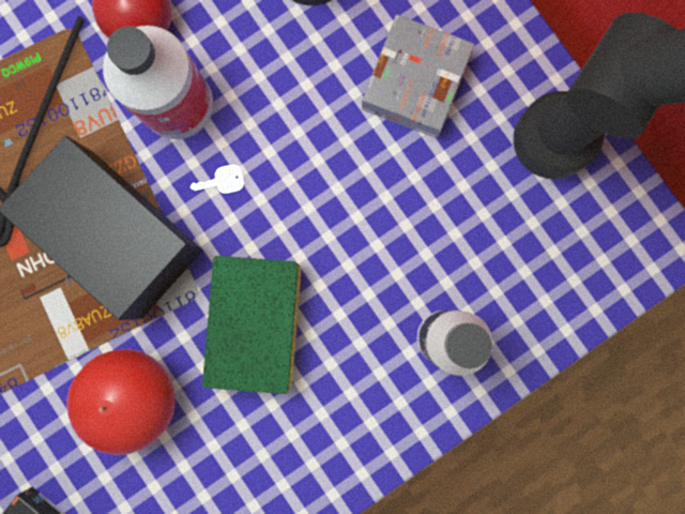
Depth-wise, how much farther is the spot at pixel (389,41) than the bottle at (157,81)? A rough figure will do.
Around 79 mm, I think.

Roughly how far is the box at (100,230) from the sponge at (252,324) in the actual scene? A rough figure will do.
Somewhere around 138 mm.

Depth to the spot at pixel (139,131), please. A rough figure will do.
It's about 619 mm away.

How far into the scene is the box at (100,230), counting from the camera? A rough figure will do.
That's 549 mm.

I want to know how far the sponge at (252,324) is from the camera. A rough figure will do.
570 mm or so.

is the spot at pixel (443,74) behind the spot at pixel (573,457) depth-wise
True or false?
False

